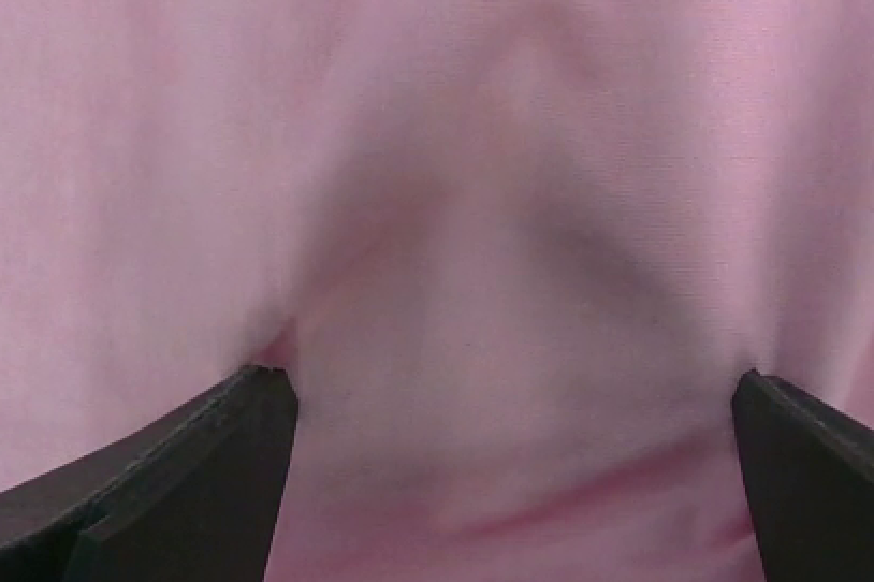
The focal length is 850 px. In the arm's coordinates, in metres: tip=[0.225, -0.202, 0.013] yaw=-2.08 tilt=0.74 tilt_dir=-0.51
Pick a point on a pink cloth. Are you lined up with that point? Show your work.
Pink cloth: at (527, 108)
Spot straight below the gripper: (513, 400)
Offset right in the image ≈ 0.002 m
Offset up in the image ≈ 0.050 m
Image right, in the arm's axes = (cos(yaw), sin(yaw)) = (cos(-2.08), sin(-2.08)) = (-0.487, -0.873)
Image up, in the arm's axes = (-sin(yaw), cos(yaw)) = (0.873, -0.487)
Move = offset right × image right + offset up × image up = 0.002 × (-0.487, -0.873) + 0.050 × (0.873, -0.487) = (0.043, -0.026) m
Target = tip + move = (0.225, -0.202) + (0.043, -0.026) = (0.268, -0.228) m
Length of the move = √(0.043² + (-0.026)²) = 0.050 m
Lined up (within 0.02 m)? 0.050 ≥ 0.02, so no
